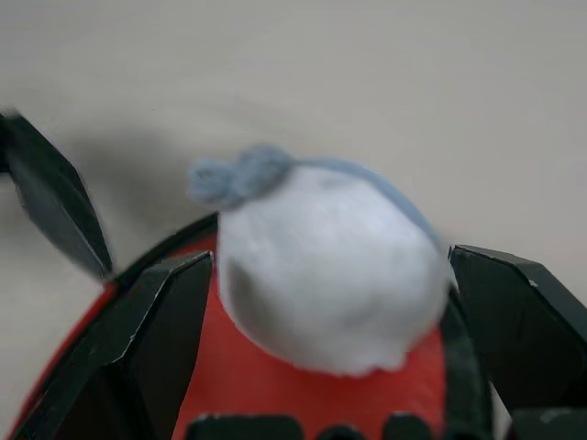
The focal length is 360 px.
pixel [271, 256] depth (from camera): 0.11 m.
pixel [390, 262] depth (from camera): 0.11 m.
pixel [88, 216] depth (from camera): 0.12 m.
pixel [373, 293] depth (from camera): 0.11 m.
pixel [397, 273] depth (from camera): 0.11 m.
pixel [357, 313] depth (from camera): 0.11 m.
